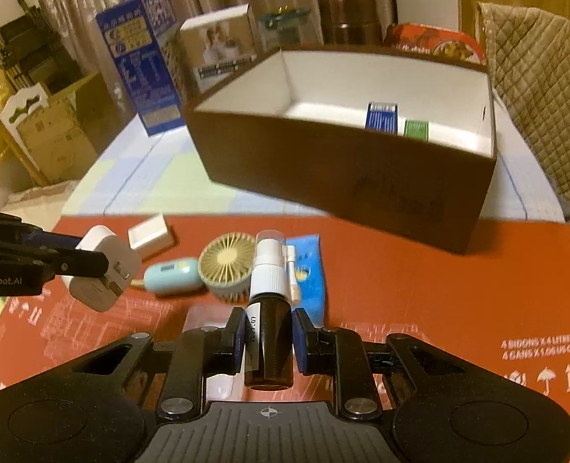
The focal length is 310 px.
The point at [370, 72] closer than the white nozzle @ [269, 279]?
no
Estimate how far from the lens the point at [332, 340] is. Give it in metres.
I'd estimate 0.096 m.
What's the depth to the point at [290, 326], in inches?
About 5.2 in.
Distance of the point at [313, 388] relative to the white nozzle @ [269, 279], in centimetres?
My estimate is 13.4 cm.
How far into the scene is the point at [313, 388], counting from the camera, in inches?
Somewhere near 8.9 in.
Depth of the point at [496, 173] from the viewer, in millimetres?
346 mm.
